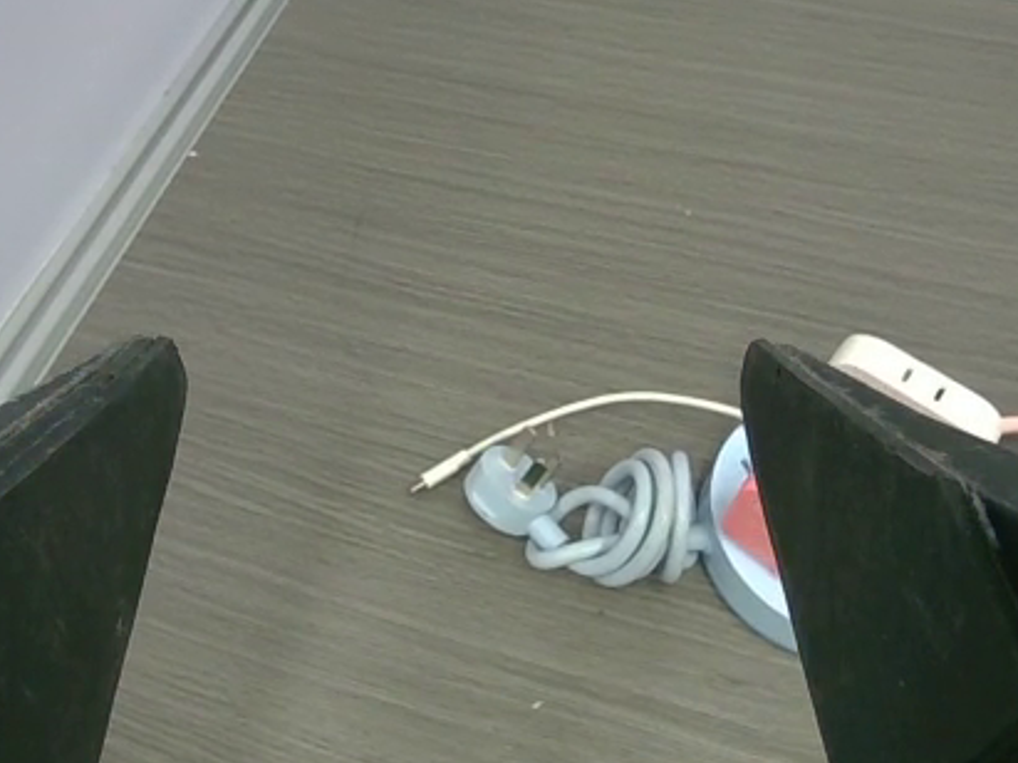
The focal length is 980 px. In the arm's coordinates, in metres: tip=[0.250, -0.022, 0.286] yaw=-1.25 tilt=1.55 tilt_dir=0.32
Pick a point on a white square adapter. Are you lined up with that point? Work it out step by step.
White square adapter: at (873, 353)
Spot straight below the gripper: (496, 751)
Gap right in the picture ≈ 0.143 m
Gap up in the picture ≈ 0.114 m
Picture right, in the arm's axes = (cos(yaw), sin(yaw)) = (cos(-1.25), sin(-1.25)) = (0.315, -0.949)
Picture up, in the arm's axes = (-sin(yaw), cos(yaw)) = (0.949, 0.315)
Move = gap right · picture right + gap up · picture up = 0.143 · (0.315, -0.949) + 0.114 · (0.949, 0.315) = (0.153, -0.100) m
Goal = tip + move = (0.250, -0.022) + (0.153, -0.100) = (0.403, -0.122) m
Length of the move = √(0.153² + (-0.100)²) = 0.183 m
Lined up (within 0.02 m)? 0.183 ≥ 0.02, so no
